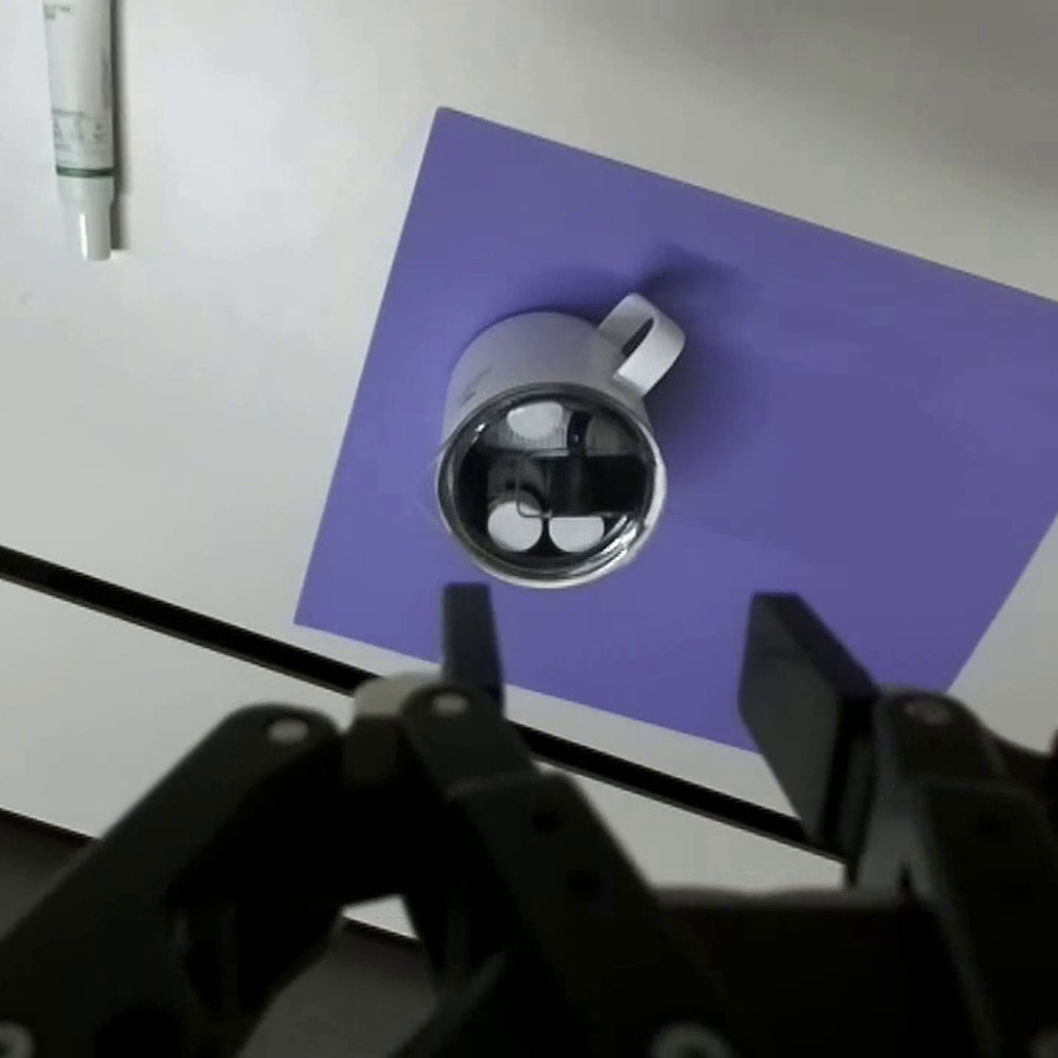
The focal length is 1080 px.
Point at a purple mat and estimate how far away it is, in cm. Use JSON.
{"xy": [850, 381], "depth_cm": 47.7}
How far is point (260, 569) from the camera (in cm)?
54.2
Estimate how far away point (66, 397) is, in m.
0.51
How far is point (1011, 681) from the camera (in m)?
0.54
